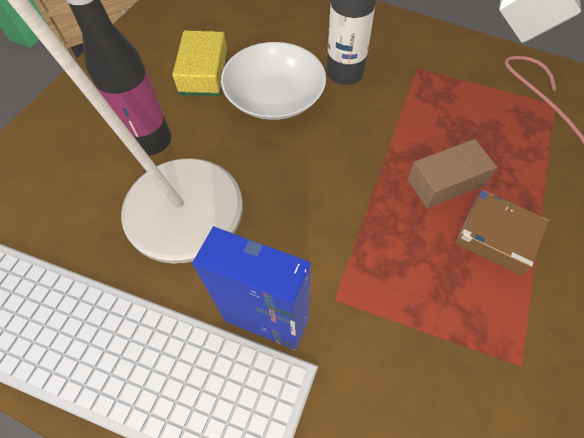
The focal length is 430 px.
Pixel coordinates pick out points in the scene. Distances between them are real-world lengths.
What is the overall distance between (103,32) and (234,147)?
21.3cm

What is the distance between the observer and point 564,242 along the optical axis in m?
0.526

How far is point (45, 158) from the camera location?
23.86 inches

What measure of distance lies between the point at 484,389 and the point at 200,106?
0.531 m

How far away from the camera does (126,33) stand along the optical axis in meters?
0.732

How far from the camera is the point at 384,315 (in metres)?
0.485

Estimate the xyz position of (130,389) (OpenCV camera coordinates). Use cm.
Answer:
(-16.4, 17.4, 43.7)

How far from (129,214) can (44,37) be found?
238 millimetres

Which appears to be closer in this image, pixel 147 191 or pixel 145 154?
pixel 145 154

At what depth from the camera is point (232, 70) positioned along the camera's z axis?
25.45 inches

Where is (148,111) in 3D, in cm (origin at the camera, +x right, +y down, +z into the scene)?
(-17.9, -13.4, 54.7)

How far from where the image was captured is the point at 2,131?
2.070ft

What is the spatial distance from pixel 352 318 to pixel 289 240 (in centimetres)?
12.5

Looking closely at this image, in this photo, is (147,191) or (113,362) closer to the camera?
(113,362)

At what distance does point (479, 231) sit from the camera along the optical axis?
1.652 feet

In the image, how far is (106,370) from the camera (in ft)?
1.467

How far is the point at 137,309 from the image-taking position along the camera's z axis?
479mm

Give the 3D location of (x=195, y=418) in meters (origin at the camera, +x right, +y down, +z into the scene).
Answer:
(-0.096, 0.198, 0.422)

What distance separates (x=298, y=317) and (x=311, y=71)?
16.27 inches

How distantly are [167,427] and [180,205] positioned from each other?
0.253 m
